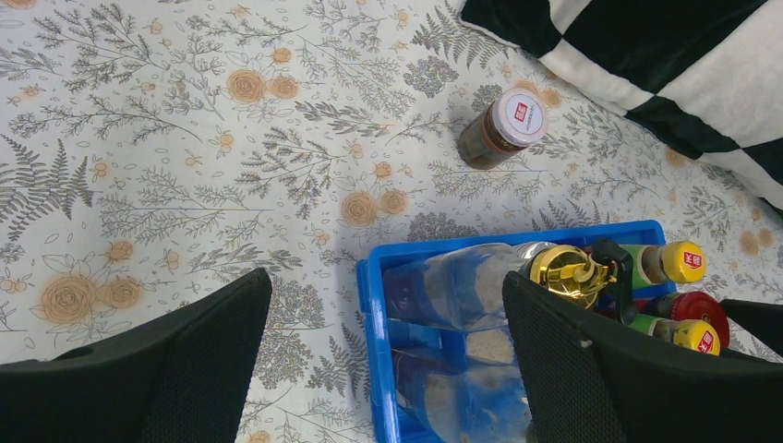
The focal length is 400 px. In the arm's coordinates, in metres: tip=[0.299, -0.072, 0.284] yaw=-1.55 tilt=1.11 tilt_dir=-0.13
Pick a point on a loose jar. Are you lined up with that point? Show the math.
Loose jar: pixel (503, 134)
Spot straight below the gripper: (313, 299)
Offset right in the picture ≈ 0.175 m
Offset up in the picture ≈ 0.166 m
Picture right, in the arm's axes = (cos(yaw), sin(yaw)) = (cos(-1.55), sin(-1.55)) = (0.021, -1.000)
Picture up, in the arm's axes = (-sin(yaw), cos(yaw)) = (1.000, 0.021)
Move = offset right × picture right + offset up × picture up = 0.175 × (0.021, -1.000) + 0.166 × (1.000, 0.021) = (0.170, -0.172) m
Goal = tip + move = (0.299, -0.072) + (0.170, -0.172) = (0.469, -0.244) m
Length of the move = √(0.170² + (-0.172)²) = 0.242 m
Lined up (within 0.02 m)? 0.242 ≥ 0.02, so no
